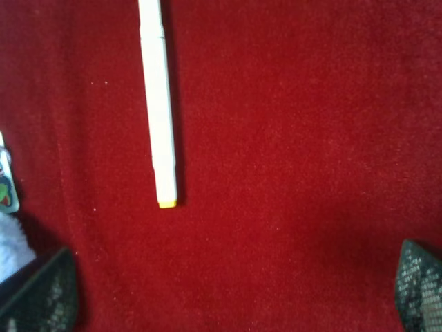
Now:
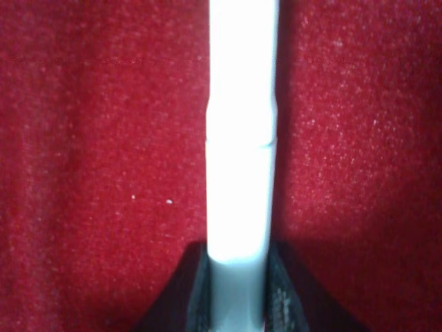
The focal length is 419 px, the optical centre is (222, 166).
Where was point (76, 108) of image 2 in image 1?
[66, 57]
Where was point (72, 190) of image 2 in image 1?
[69, 89]
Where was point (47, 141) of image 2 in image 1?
[57, 71]
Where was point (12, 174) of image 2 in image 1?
[47, 87]
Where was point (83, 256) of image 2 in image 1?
[77, 118]
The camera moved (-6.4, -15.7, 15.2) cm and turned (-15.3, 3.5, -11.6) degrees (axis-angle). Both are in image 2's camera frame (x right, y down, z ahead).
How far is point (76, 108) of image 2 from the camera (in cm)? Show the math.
In image 1: (66, 57)
Lens distortion: small
With the camera's turn undone = (66, 57) rotated by (15.3, -3.5, 11.6) degrees = (55, -118)
Parallax in y = -118 − 108 = -226 px
Pixels from centre = -118 − 166 = -284 px
Depth = (focal length × move down − pixels from centre × move ahead) / parallax = (419 × (-15.7) − (-284) × 15.2) / (-226) = (-6578.3 − (-4316.8)) / (-226) = -2261.5 / (-226) = 10.0 cm
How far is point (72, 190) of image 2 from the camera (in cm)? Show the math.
In image 1: (69, 89)
Lens distortion: small
With the camera's turn undone = (69, 89) rotated by (15.3, -3.5, 11.6) degrees = (55, -76)
Parallax in y = -76 − 190 = -266 px
Pixels from centre = -76 − 166 = -242 px
Depth = (focal length × move down − pixels from centre × move ahead) / parallax = (419 × (-15.7) − (-242) × 15.2) / (-266) = (-6578.3 − (-3678.4)) / (-266) = -2899.9 / (-266) = 10.9 cm
